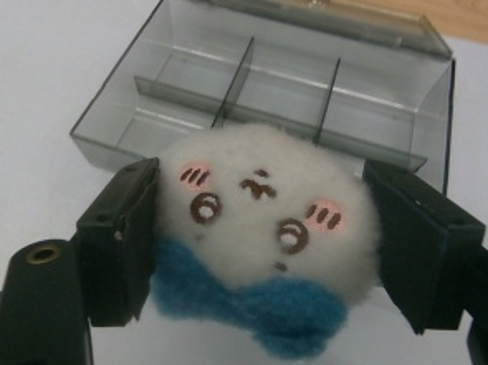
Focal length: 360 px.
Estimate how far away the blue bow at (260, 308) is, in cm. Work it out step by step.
Physical size: about 3.9 cm
Edge pixels: (154, 277), (334, 331)
Size in the image = sqrt((334 - 154)^2 + (331 - 277)^2) = 188 px
Distance = focal length * physical size / size in the image = 360 * 3.9 / 188 = 7.5 cm
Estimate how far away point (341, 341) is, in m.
0.177
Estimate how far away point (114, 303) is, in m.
0.068
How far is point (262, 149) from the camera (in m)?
0.079
